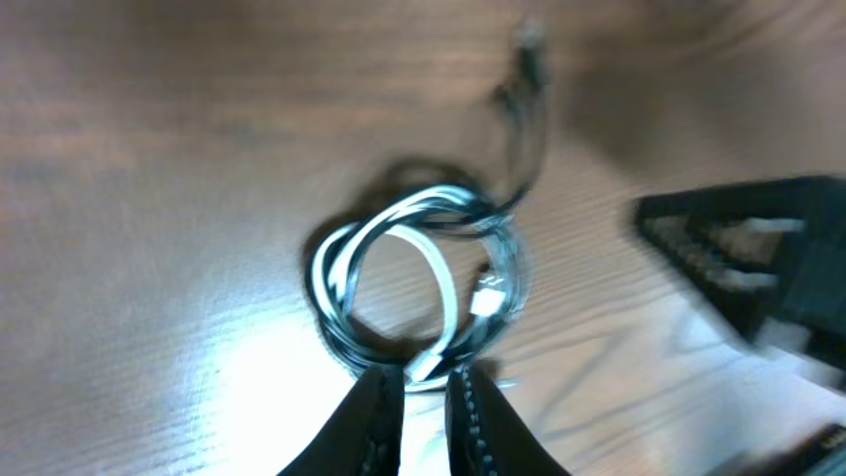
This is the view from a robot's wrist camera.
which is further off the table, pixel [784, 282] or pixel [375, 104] pixel [784, 282]
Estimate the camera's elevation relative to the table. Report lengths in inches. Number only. 9.1
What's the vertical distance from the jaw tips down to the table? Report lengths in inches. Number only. 5.8
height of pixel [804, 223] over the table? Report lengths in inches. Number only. 5.7
